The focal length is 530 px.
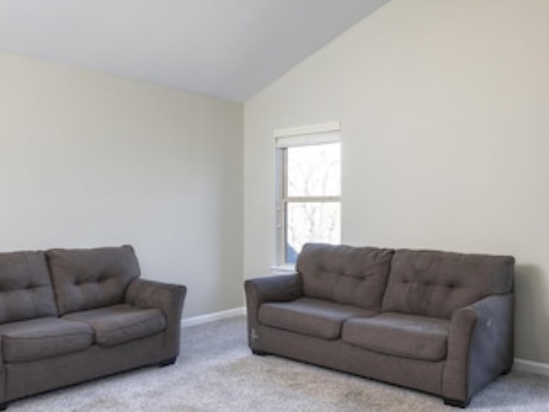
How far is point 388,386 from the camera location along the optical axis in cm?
349

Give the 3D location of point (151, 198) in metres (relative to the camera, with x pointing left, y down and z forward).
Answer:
(1.10, -0.08, 5.03)

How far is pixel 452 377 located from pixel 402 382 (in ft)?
1.23

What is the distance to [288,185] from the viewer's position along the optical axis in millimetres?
5565

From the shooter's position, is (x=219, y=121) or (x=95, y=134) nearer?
(x=95, y=134)

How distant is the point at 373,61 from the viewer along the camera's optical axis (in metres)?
4.64

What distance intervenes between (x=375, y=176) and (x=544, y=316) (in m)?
1.77

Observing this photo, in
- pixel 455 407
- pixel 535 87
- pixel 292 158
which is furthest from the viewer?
pixel 292 158

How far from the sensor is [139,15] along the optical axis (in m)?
4.08

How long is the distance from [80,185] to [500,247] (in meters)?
3.38

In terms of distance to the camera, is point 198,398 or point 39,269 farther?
point 39,269

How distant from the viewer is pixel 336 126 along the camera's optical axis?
4925 millimetres

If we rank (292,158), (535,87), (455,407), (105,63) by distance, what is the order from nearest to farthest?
(455,407) → (535,87) → (105,63) → (292,158)

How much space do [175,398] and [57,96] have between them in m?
2.56

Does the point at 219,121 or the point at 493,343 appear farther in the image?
the point at 219,121

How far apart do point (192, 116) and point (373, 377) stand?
3081 mm

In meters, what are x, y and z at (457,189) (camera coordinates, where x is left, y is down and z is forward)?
(-1.45, -0.13, 4.07)

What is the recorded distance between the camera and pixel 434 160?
422 cm

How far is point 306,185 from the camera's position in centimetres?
537

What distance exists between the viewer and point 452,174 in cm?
410

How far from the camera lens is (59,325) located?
3570mm

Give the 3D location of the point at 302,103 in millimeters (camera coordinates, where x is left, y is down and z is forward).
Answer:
(-296, -1004, 5232)

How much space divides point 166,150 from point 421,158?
2379 mm
